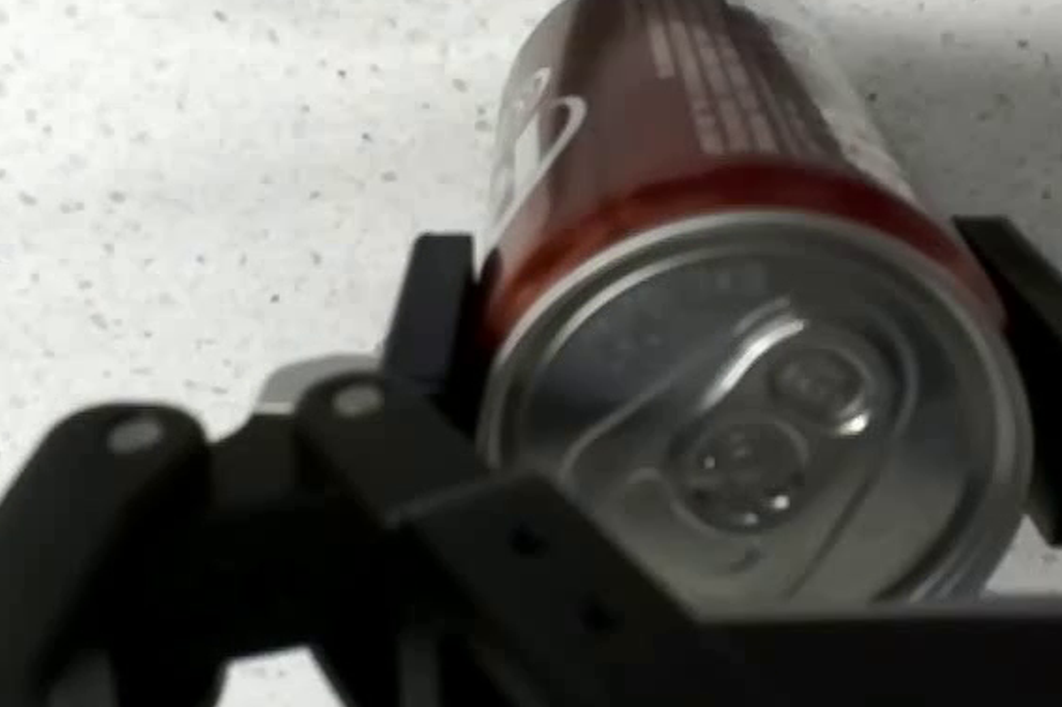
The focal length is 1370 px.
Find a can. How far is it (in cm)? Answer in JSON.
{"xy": [757, 377], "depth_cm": 13.6}
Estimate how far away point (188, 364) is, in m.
0.282
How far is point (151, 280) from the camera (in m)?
0.275
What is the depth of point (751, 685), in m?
0.078
